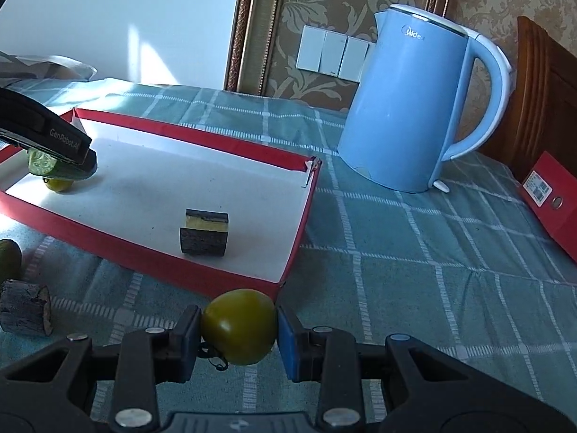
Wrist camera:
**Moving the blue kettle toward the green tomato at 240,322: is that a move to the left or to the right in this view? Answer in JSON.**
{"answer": "left"}

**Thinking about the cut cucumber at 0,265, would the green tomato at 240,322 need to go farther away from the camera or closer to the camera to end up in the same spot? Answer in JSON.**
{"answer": "farther"}

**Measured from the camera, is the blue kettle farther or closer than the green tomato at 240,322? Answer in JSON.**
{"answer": "farther"}

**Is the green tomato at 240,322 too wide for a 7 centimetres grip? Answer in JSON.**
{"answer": false}

